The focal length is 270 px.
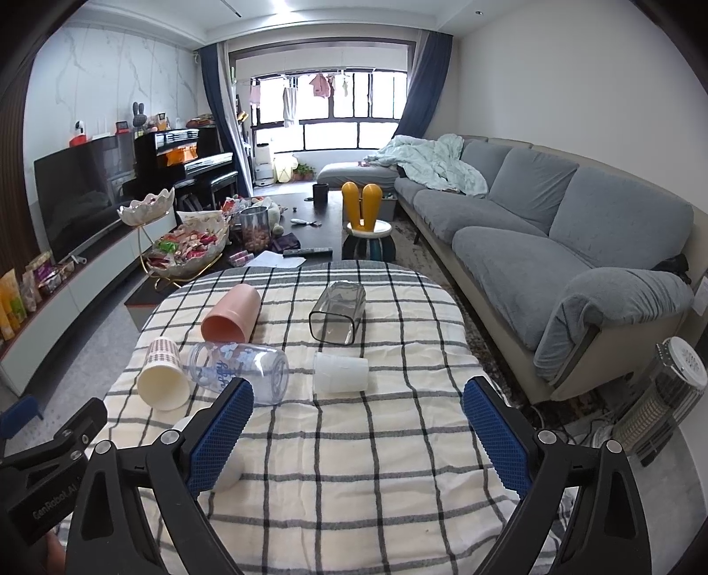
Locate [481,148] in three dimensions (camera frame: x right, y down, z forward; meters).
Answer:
(1.073, -1.360, 1.923)

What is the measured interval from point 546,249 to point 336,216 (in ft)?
3.13

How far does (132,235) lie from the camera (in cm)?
140.3

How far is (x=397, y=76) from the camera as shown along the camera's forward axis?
3.39m

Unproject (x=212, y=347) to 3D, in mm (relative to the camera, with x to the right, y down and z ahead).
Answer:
(-175, 52, 292)

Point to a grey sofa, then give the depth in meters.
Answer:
(530, 229), 1.216 meters

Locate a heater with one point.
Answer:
(664, 397)

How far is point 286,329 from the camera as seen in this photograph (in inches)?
16.56

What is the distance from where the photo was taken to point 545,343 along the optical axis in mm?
541

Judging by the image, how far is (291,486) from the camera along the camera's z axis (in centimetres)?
22.2

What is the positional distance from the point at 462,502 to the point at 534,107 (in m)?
2.41

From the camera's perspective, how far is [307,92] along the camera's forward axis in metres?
3.41

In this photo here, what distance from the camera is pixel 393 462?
24.9 cm

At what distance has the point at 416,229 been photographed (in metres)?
2.18

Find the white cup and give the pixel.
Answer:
(228,472)

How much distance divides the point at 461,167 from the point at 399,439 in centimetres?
222.6

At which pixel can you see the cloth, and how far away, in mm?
(354, 478), 233 mm

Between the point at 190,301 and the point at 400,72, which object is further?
the point at 400,72

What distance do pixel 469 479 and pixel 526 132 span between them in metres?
2.38

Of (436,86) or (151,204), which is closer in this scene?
(151,204)

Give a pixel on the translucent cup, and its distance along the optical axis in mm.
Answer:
[341, 373], 304 mm

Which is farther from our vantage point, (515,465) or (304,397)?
(304,397)
